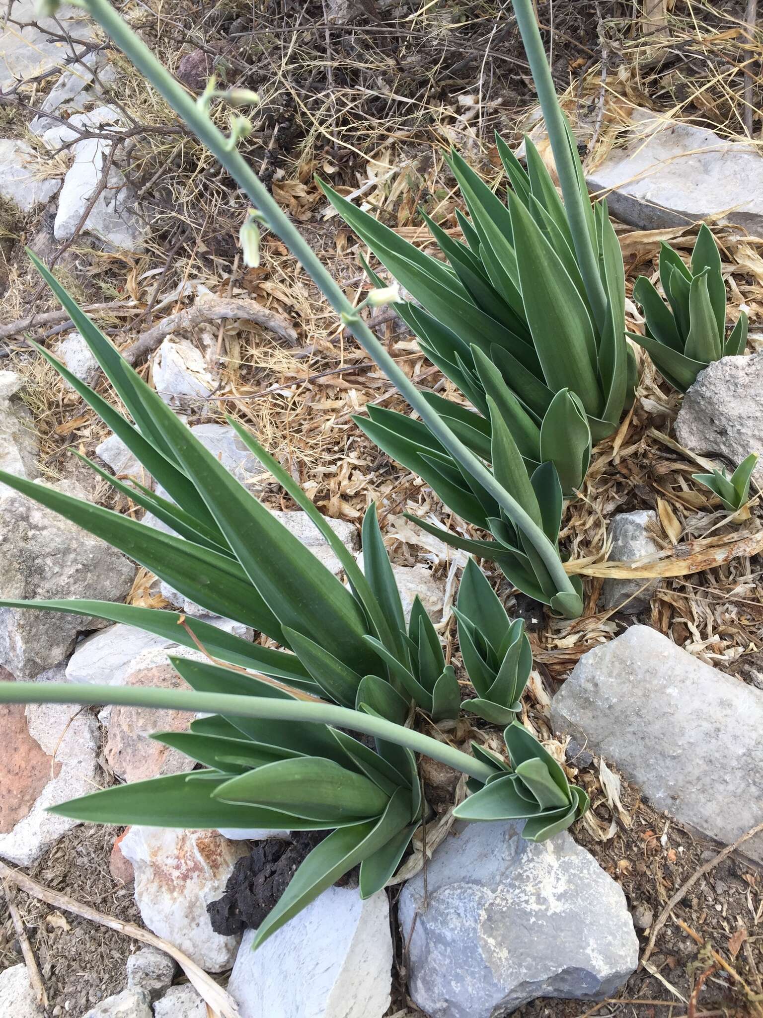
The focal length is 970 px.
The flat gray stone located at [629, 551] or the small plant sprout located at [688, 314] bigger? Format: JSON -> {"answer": "small plant sprout"}
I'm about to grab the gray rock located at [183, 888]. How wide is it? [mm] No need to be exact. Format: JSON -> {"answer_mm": 114}
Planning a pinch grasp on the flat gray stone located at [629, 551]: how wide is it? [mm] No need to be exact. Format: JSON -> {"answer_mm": 49}
